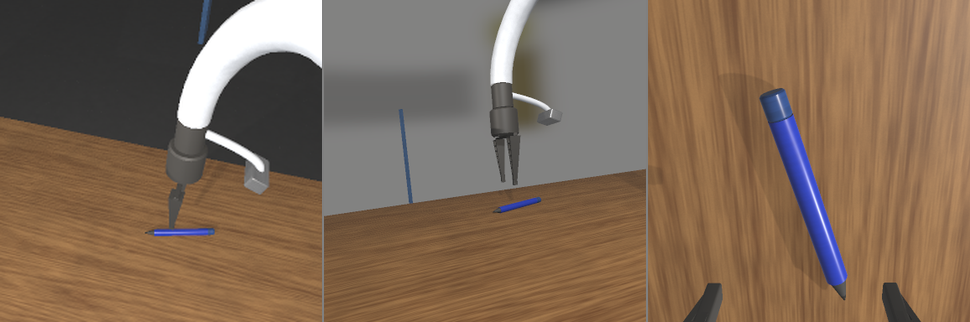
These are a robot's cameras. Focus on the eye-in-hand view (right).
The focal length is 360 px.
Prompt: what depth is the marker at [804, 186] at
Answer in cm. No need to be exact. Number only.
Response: 20

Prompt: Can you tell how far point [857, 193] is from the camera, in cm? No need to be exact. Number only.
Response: 22

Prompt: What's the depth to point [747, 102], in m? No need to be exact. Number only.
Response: 0.20

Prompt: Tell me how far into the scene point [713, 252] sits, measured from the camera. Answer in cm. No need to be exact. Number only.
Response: 23

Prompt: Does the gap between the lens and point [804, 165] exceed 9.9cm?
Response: yes

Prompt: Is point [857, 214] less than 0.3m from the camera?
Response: yes

